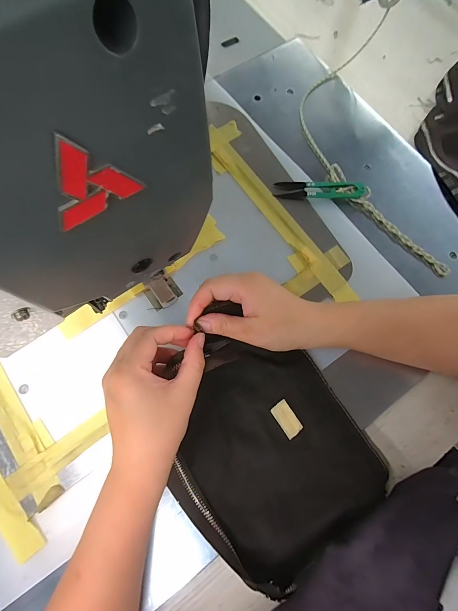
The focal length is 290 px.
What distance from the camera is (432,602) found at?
18.5 cm

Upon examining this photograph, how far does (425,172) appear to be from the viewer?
374 millimetres

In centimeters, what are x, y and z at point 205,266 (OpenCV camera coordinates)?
(-2.7, -4.4, 33.3)

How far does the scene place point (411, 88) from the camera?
17.25 inches

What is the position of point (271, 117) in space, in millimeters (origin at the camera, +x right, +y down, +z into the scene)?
(56, -249, 390)

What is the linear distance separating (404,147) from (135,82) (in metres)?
0.414

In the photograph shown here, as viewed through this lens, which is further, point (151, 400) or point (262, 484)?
point (262, 484)

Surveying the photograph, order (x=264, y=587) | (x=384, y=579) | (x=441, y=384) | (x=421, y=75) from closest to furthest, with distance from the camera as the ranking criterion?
(x=384, y=579), (x=264, y=587), (x=441, y=384), (x=421, y=75)

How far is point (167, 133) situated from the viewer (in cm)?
11.3

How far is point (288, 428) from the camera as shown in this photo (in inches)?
11.07

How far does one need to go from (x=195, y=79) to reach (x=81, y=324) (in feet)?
0.873

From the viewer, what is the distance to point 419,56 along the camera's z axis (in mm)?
460

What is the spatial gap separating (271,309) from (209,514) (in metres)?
0.188

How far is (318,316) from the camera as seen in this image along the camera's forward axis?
0.256 metres

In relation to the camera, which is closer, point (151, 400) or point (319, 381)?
point (151, 400)

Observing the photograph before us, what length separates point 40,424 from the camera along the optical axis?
28.0cm

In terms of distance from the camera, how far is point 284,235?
0.344m

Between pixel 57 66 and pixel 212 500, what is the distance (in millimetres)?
305

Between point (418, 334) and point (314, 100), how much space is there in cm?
34.1

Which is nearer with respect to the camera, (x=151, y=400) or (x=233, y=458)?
(x=151, y=400)

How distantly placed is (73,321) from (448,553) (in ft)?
1.171

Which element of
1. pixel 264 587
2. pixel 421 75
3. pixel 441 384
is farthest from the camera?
pixel 421 75

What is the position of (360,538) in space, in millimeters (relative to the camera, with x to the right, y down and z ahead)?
(100, 178, 225)
